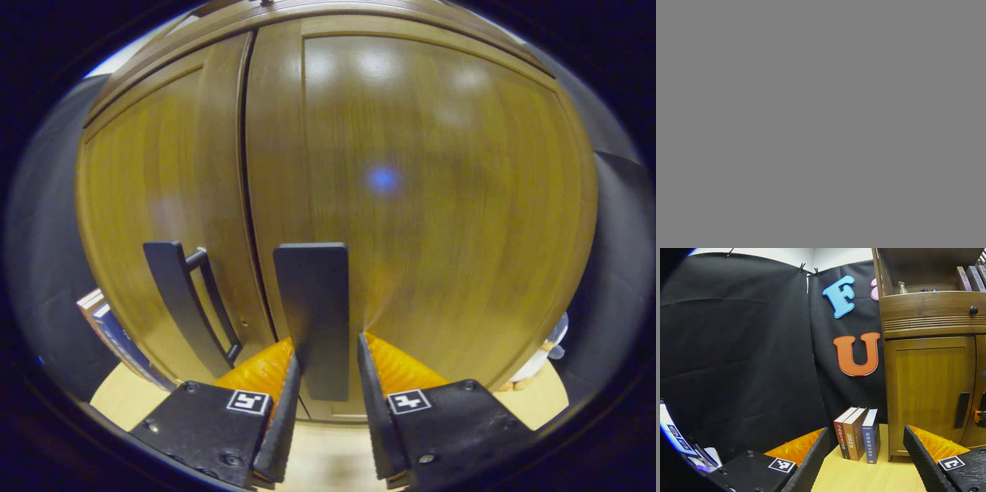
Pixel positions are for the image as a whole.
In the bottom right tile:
> Estimate the camera's range to the cabinet at column 959, row 335.
Approximately 0.253 meters.
> In this picture, how far from the camera is the point at column 936, row 457?
Approximately 0.065 meters.
> Given the point at column 946, row 357 and the point at column 894, row 434, return the one farther from the camera.
The point at column 894, row 434.
> From the camera, how far is the point at column 842, row 441?
Approximately 0.543 meters.
> For this image, determine the depth of the point at column 886, row 321.
Approximately 0.367 meters.
> what is distance between the cabinet at column 959, row 335 and the point at column 907, row 366
Approximately 0.182 meters.
